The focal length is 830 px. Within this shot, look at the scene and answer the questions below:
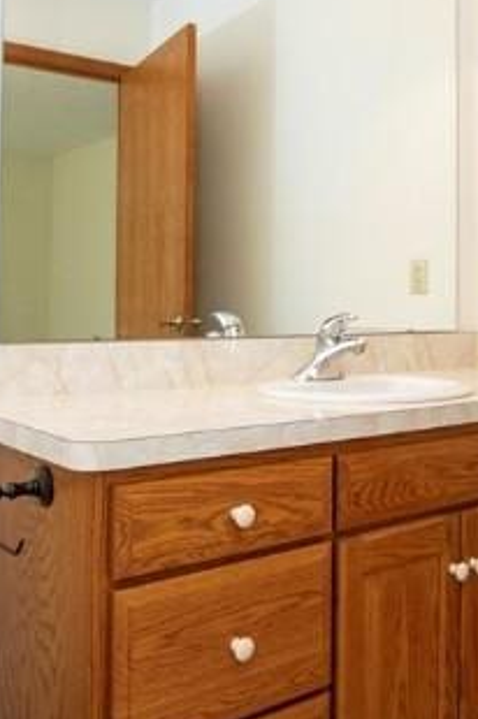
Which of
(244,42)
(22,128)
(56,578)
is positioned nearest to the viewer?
(56,578)

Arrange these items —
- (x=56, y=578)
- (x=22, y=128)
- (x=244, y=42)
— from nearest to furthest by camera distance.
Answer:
(x=56, y=578), (x=22, y=128), (x=244, y=42)

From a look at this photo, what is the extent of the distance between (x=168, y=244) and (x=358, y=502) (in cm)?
69

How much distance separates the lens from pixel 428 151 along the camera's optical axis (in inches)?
87.5

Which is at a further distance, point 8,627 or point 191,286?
point 191,286

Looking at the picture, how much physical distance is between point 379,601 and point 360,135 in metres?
1.18

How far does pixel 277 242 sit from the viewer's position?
1895 millimetres

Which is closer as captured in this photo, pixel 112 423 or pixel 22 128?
pixel 112 423

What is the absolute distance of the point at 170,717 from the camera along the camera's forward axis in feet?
3.86

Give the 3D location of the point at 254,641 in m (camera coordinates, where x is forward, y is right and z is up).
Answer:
(1.25, 0.02, -0.40)

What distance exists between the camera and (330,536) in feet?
4.38

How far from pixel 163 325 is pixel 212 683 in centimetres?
73

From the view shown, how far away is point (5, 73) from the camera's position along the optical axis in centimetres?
150

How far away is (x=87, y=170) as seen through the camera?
1595 mm

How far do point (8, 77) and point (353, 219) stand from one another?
93 cm

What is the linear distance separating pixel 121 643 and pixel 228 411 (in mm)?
378

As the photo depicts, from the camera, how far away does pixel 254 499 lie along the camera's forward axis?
4.04 feet

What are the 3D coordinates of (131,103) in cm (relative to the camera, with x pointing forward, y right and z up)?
(167, -22, 53)

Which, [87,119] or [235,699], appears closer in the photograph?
[235,699]

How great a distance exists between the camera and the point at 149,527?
1128 mm

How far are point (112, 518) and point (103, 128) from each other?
0.85 meters

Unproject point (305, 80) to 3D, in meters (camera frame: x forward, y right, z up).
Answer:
(1.94, 0.16, 0.68)

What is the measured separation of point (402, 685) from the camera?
1.46m
